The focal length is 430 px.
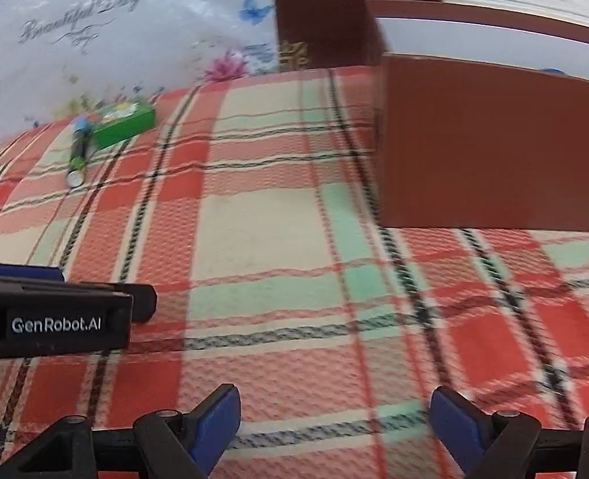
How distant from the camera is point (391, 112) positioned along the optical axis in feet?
0.655

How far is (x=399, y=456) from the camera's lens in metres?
0.136

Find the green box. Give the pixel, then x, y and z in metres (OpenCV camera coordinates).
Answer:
(124, 122), at (-0.162, -0.114, 0.374)

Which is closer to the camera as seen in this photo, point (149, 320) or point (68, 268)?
point (149, 320)

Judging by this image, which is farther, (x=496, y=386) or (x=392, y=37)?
(x=392, y=37)

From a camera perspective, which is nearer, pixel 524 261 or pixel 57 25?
pixel 524 261

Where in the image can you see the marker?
(79, 152)

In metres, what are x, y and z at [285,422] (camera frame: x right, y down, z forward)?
(-0.004, 0.069, 0.153)

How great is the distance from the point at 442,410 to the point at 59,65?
0.563 meters

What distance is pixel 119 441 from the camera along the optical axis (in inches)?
3.21

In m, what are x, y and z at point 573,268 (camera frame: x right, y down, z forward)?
(0.157, 0.012, 0.205)

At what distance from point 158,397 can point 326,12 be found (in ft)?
1.497

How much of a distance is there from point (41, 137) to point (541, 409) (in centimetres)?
52.3

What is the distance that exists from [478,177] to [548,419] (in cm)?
13.3

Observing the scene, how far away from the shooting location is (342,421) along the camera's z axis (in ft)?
0.495

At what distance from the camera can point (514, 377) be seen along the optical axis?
0.156m

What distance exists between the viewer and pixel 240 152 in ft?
1.093

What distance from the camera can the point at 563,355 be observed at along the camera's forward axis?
0.160 metres

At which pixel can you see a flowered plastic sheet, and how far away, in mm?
(104, 18), 432 mm

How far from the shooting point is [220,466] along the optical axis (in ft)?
0.459
